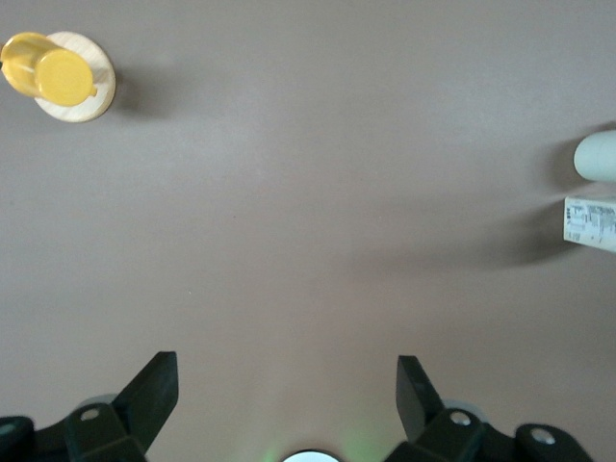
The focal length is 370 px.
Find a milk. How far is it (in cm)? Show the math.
Pixel: (590, 221)
Edge pixels: (588, 246), (591, 201)
Size in pixels = √((591 - 588)² + (246 - 201)²) = 45 px
True size ≈ 6.9 cm
Distance = focal length × true size / size in pixels = 370 × 6.9 / 45 = 56.7 cm
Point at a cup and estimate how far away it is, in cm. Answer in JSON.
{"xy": [597, 156], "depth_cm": 54.0}
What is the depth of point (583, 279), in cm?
63.4
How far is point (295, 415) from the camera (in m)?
0.683
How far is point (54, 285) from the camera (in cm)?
63.9
